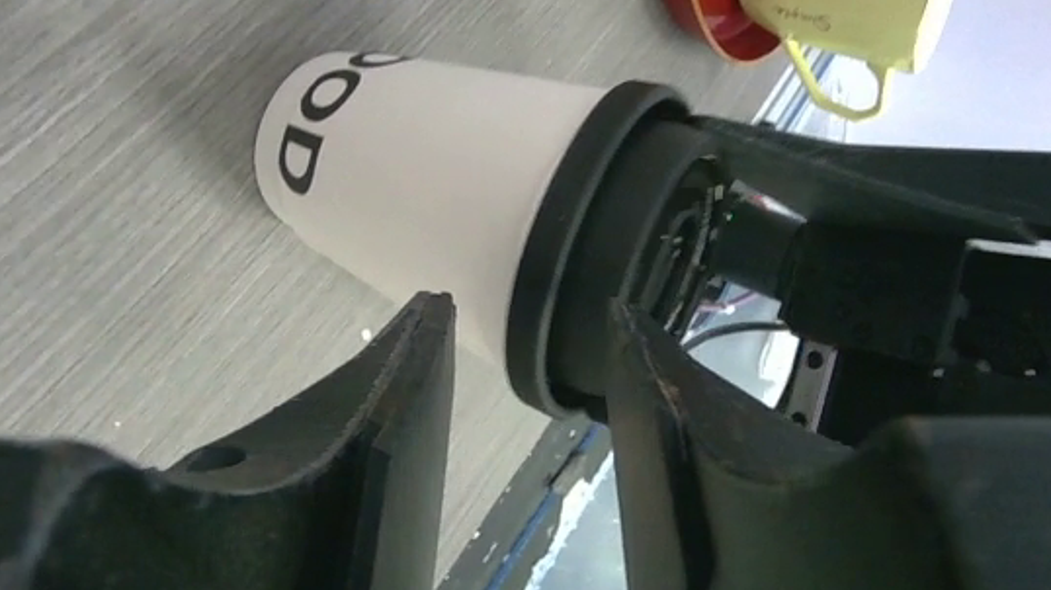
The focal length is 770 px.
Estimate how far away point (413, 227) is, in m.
0.185
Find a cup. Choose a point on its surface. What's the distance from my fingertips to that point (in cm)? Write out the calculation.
Where the fingertips would meet: pixel (527, 309), depth ≈ 14.9 cm
Cup: pixel (510, 192), depth ≈ 16.9 cm
Ahead = object depth - fingertip depth = 16.9 - 14.9 = 2.0 cm
Right of the fingertips ≈ -0.4 cm
Down from the fingertips ≈ -2.3 cm
Distance = √(ahead² + right² + down²) = √(2.0² + (-0.4)² + (-2.3)²) = 3.1 cm
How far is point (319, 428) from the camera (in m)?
0.082
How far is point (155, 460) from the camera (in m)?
0.235
